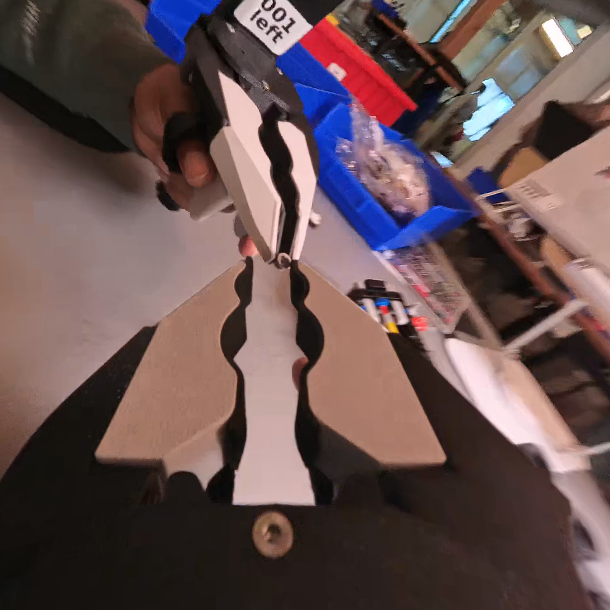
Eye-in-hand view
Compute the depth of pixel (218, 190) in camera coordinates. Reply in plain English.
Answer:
171 mm or so.
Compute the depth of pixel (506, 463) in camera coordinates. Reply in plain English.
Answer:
68 mm or so.
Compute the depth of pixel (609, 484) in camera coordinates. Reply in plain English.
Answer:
1777 mm or so.
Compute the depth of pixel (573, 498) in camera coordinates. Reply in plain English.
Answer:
432 mm or so.
